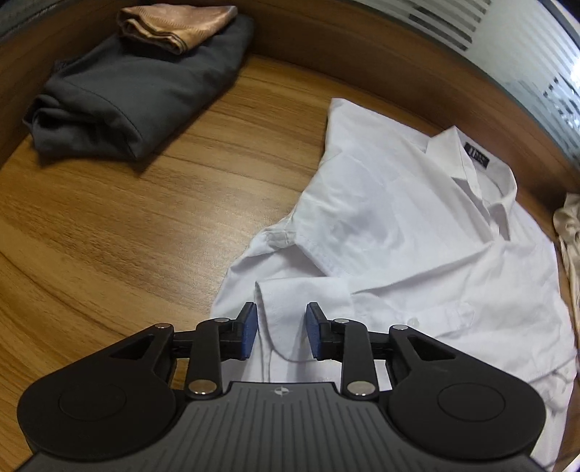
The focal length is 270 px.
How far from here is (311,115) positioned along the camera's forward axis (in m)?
0.298

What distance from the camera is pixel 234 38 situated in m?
0.276

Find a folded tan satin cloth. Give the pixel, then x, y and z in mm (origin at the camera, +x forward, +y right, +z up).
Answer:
(174,25), at (225, -129, 254)

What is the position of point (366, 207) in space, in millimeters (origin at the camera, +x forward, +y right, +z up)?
(213, 68, 27)

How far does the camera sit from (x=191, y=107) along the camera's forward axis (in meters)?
0.234

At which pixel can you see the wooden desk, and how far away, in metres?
(108, 236), 0.174 metres

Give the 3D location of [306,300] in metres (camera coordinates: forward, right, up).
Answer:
(0.164, 0.014, -0.036)

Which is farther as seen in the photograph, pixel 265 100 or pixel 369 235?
pixel 265 100

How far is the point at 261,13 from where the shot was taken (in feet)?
0.973

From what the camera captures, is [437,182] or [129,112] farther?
[437,182]

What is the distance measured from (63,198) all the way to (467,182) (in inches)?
16.44

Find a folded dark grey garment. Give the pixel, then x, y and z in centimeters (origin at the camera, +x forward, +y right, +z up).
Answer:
(120,97), at (18.1, -14.3, 12.5)

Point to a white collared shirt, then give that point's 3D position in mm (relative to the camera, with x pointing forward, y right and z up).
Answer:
[398,225], at (226, 103, 14)

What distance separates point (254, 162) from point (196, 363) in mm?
202

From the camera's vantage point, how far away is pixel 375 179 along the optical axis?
23.0cm

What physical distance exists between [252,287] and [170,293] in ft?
0.183

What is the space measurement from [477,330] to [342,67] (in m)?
0.399

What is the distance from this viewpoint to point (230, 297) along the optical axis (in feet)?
0.550

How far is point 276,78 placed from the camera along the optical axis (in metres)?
0.328

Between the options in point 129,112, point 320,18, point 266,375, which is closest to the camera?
point 266,375

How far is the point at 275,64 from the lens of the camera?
1.152 ft
